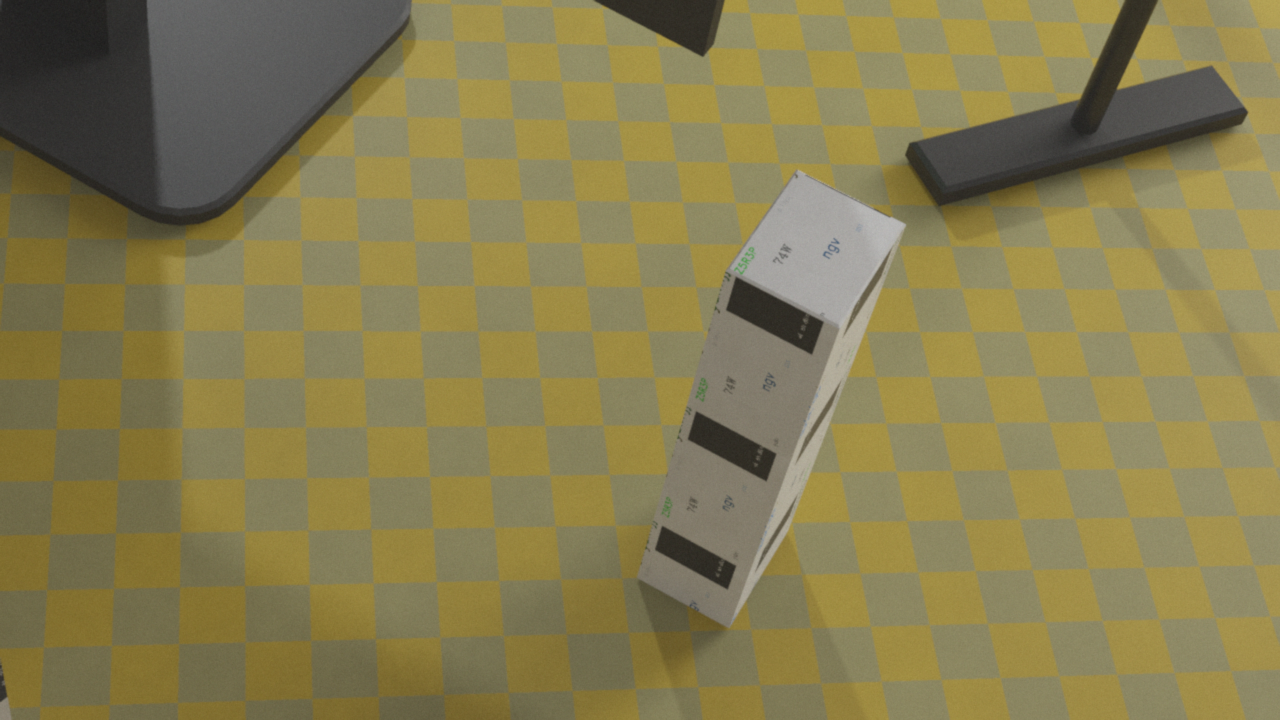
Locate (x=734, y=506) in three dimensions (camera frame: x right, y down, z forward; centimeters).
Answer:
(3.1, 4.9, 71.1)

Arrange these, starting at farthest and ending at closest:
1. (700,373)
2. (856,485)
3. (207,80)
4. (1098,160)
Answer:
(1098,160)
(207,80)
(856,485)
(700,373)

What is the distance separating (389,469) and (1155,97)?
1.280 feet

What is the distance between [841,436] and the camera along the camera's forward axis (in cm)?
82.4

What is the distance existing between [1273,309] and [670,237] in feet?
0.839

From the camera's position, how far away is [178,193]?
833mm

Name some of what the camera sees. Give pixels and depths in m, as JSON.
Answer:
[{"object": "box", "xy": [766, 392], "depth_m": 0.661}]

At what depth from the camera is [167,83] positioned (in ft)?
2.842

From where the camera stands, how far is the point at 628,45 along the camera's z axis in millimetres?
932

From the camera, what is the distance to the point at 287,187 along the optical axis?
0.856m

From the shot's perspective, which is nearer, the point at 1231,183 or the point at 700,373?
the point at 700,373

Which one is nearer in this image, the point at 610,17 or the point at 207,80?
the point at 207,80

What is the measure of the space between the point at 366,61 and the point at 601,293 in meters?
0.146

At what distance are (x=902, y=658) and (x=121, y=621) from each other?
0.901ft

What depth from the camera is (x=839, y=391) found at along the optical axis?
2.348 ft

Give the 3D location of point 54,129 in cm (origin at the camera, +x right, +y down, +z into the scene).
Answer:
(-23.0, -9.1, 84.3)

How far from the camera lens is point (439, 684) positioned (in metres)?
0.735

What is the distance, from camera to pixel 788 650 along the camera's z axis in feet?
2.507
